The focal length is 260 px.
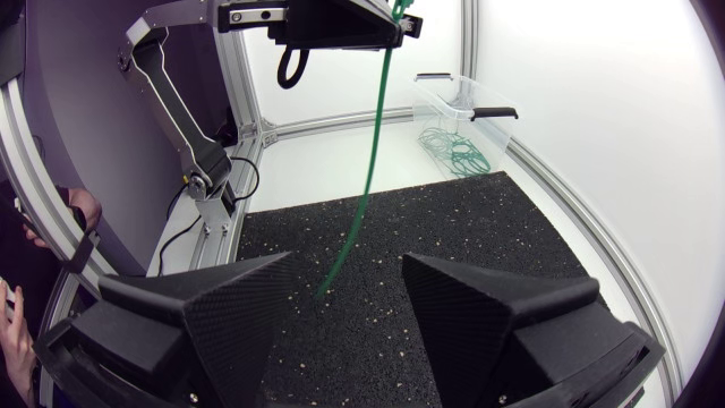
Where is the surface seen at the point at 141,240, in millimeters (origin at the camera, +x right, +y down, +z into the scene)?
(-1331, 315, 1201)

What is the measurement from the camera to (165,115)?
0.317 m

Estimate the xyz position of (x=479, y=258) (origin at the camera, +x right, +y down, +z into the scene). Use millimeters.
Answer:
(203, 108, 364)

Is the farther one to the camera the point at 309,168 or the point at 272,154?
the point at 272,154

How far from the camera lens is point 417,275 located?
9.7cm

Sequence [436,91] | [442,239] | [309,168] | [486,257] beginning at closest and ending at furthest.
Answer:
1. [486,257]
2. [442,239]
3. [309,168]
4. [436,91]

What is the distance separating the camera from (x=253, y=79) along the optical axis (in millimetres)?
691

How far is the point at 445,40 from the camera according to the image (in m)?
0.692

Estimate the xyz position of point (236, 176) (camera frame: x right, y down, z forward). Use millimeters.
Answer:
(-279, -36, 578)

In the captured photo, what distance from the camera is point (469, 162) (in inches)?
20.63

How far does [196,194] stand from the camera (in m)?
0.386

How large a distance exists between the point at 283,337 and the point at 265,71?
69.5cm

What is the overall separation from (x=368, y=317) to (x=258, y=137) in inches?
23.98

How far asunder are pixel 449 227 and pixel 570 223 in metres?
0.292

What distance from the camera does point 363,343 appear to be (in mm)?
284

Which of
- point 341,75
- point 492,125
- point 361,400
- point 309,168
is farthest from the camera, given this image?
point 341,75

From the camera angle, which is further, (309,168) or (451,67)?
(451,67)

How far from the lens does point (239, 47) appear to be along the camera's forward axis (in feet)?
1.925

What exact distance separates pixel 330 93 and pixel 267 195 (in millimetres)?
391

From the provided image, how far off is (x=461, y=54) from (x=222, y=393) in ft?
3.071

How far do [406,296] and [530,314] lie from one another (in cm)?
31.7

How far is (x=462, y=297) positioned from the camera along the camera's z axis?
0.064m

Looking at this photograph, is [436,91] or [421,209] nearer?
[421,209]
